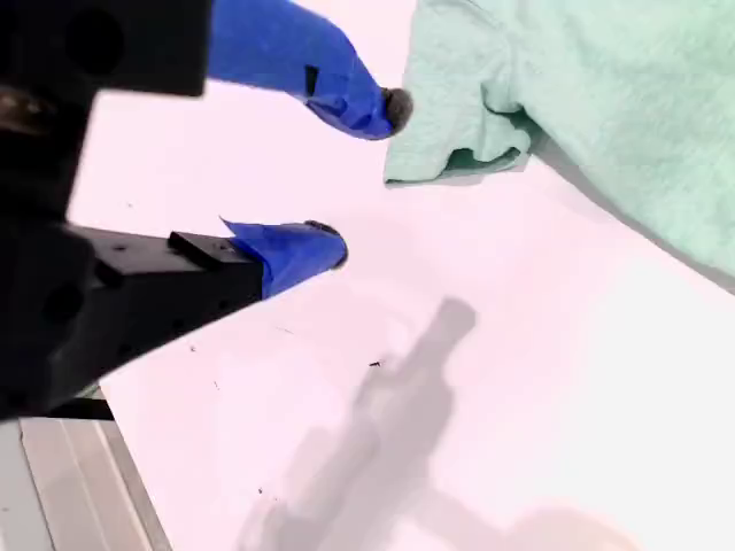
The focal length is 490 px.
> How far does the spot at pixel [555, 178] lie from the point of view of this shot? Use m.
about 0.171 metres
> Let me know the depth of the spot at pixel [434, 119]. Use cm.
about 19.8 centimetres
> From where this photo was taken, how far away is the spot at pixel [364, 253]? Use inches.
about 8.4 inches
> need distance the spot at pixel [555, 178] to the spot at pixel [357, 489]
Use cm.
about 14.5 centimetres
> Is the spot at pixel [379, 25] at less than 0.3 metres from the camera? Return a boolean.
true
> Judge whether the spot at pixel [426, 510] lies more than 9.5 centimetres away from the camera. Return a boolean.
true
